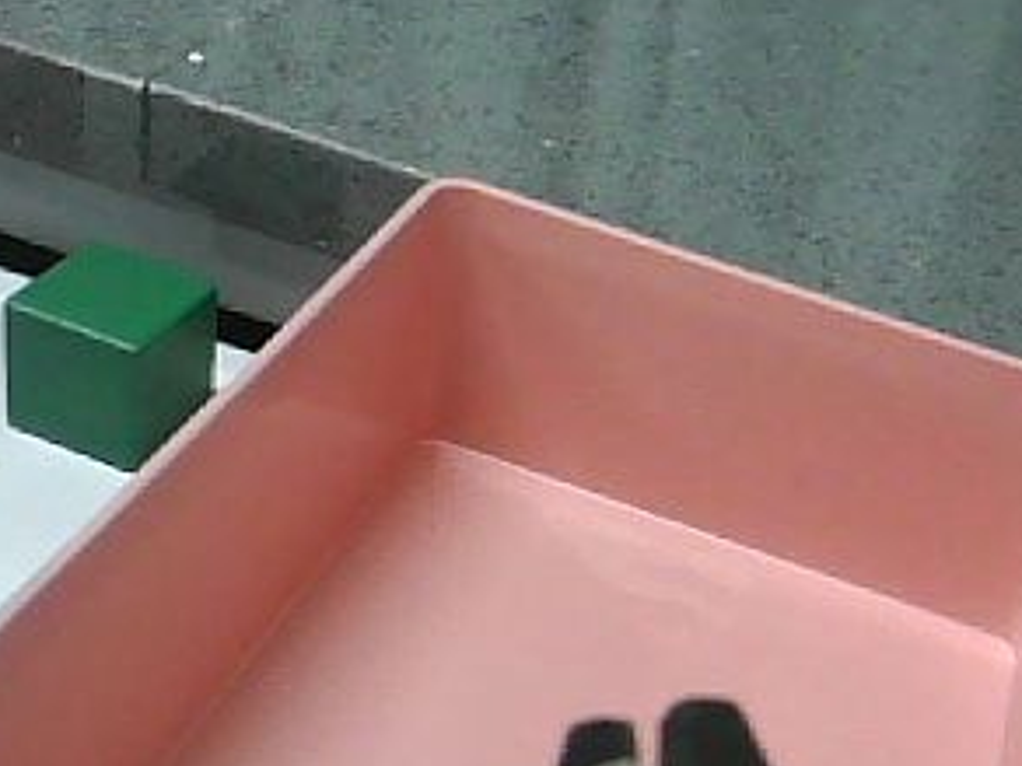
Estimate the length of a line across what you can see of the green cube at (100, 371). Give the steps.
True size: about 6.9 cm
Edge pixels: (77, 450), (136, 252)
Apparent size = sqrt((136 - 77)^2 + (450 - 252)^2) = 207 px
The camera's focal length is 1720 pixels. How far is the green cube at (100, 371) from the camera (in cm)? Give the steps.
Distance = focal length * true size / apparent size = 1720 * 6.9 / 207 = 57.3 cm
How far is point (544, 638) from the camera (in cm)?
53.0
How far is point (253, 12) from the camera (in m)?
0.647
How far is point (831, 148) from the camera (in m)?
0.658
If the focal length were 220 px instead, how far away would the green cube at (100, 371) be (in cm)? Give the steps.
Distance = focal length * true size / apparent size = 220 * 6.9 / 207 = 7.3 cm
